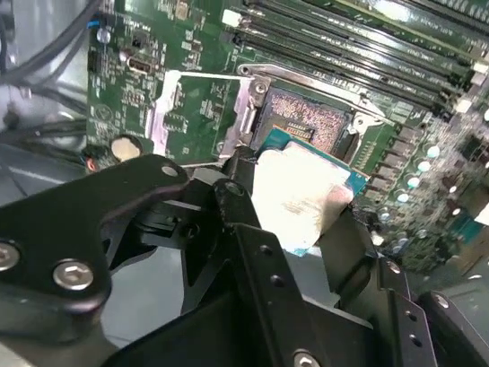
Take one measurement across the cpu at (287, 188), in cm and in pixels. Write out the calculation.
Physical size ≈ 4.0 cm
Opposite edges: (255, 167), (335, 218)
Size in pixels = √((335 - 255)² + (218 - 167)²) = 95 px
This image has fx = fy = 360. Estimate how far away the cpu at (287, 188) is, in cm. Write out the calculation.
Distance from the camera = focal length · physical size / size in pixels = 360 · 4.0 / 95 = 15.2 cm
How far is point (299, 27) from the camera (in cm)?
20.8
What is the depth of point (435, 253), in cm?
30.8
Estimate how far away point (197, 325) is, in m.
0.068
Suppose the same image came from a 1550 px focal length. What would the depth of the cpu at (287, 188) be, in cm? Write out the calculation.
Distance from the camera = focal length · physical size / size in pixels = 1550 · 4.0 / 95 = 65.3 cm
